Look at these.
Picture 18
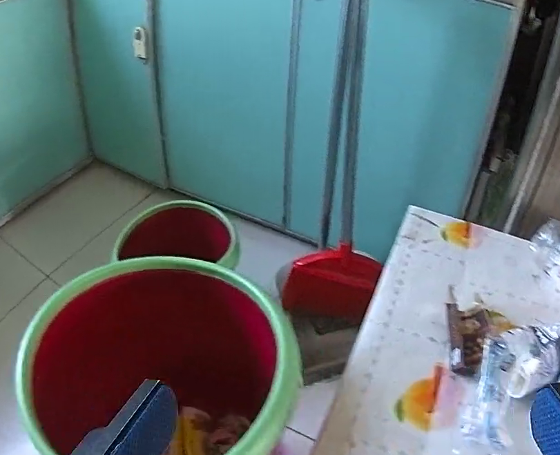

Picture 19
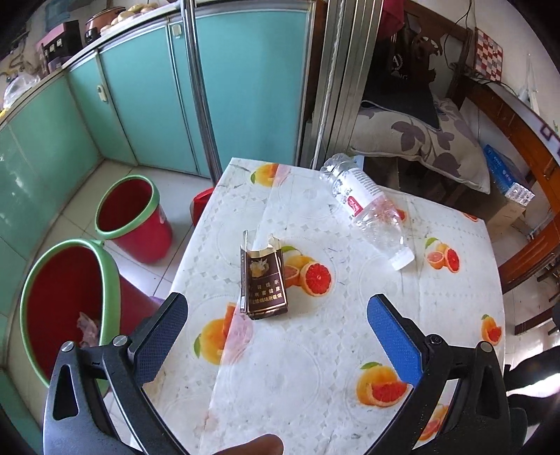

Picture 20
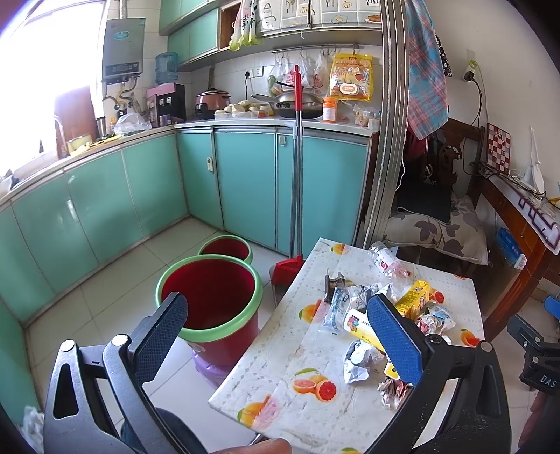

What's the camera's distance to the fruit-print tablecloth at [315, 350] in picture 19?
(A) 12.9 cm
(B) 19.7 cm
(B)
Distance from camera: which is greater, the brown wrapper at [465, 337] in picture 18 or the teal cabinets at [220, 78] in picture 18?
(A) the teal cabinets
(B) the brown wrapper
(A)
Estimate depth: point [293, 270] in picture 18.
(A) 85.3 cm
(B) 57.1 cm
(A)
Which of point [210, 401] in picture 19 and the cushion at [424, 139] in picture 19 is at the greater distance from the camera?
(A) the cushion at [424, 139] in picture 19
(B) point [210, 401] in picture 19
(A)
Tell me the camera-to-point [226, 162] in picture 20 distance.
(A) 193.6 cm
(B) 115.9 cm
(B)
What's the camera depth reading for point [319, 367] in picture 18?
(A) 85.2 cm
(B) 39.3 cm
(A)
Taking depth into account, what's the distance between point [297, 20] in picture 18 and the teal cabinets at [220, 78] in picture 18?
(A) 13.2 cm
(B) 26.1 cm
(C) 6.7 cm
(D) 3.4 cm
(B)
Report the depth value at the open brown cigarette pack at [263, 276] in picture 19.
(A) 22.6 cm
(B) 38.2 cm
(A)
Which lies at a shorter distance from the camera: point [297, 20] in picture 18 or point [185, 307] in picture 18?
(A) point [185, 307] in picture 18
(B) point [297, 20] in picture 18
(A)
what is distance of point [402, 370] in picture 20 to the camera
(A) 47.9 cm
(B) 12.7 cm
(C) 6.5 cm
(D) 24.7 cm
(C)
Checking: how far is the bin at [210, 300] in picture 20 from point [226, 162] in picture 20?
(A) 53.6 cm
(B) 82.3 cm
(B)
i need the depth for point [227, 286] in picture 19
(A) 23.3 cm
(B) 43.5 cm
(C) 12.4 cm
(A)
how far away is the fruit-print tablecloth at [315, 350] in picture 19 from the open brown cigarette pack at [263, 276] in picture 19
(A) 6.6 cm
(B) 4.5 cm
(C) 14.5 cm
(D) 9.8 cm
(D)
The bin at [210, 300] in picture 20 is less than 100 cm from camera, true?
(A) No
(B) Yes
(B)
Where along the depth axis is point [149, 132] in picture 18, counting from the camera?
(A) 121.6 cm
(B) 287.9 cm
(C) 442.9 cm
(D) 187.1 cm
(A)
